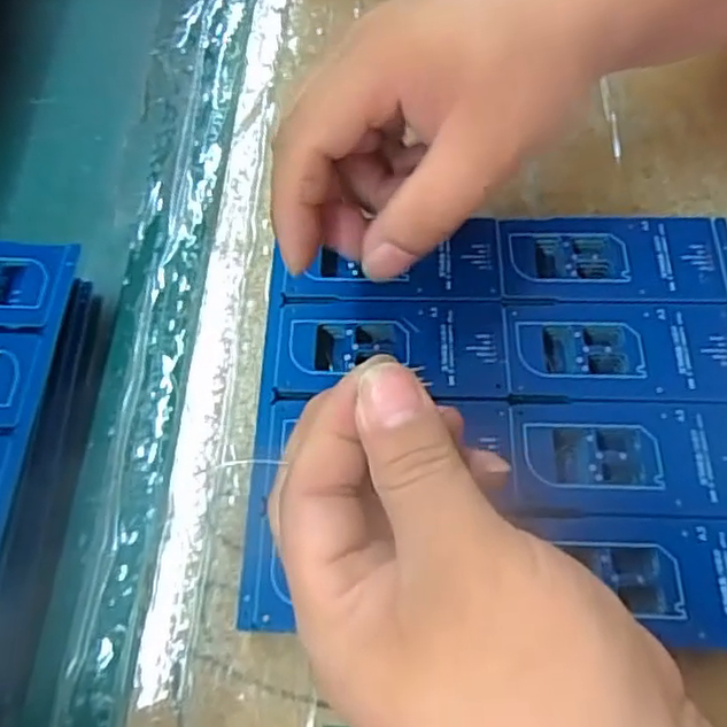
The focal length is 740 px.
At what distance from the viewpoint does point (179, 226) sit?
0.348m

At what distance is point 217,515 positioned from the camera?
0.976ft

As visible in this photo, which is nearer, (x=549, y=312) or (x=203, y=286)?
(x=549, y=312)

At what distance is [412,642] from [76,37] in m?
0.373

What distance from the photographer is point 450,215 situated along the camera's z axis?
23.3cm

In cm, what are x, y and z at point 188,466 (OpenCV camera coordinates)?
(-7.0, 3.9, 30.5)

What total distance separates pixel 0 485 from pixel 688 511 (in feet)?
0.810

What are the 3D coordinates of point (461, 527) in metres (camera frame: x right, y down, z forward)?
(0.024, 0.038, 0.187)

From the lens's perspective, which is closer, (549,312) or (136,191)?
(549,312)

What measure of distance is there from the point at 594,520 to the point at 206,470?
0.485 ft

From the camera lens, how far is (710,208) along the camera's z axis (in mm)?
334

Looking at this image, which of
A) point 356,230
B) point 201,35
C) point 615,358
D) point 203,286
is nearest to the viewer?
point 356,230

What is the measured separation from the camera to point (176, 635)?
28.4 cm

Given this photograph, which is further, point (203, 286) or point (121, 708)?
point (203, 286)

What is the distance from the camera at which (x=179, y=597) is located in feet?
0.947

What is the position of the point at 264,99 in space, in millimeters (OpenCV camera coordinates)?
(-52, -138, 368)

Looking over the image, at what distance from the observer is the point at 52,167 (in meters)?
0.363

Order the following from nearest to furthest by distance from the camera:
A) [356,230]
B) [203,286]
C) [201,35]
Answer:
[356,230]
[203,286]
[201,35]

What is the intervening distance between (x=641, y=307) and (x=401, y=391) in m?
0.143

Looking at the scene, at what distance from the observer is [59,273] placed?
12.04 inches

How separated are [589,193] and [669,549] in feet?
0.532

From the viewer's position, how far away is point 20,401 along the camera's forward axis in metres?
0.289

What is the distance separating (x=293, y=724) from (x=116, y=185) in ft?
0.812
